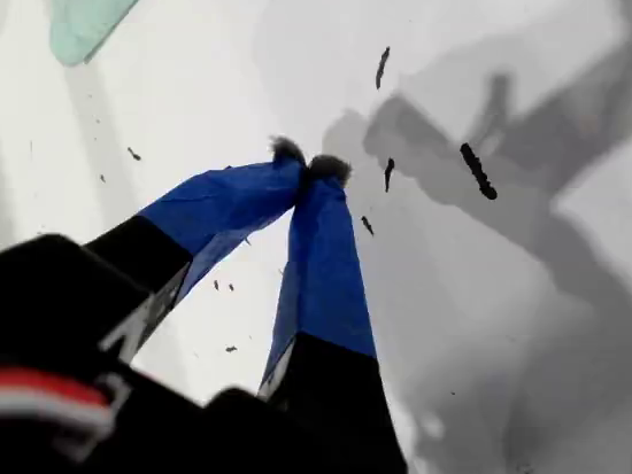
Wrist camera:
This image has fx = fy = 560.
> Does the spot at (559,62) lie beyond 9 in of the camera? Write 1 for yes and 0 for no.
0
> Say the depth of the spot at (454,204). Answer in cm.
14.3 cm
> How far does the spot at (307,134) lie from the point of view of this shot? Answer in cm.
16.6 cm
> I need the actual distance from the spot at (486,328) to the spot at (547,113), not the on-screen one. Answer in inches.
2.2 in
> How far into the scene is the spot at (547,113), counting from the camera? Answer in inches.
4.9 in
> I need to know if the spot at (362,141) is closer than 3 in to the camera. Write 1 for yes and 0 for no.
0
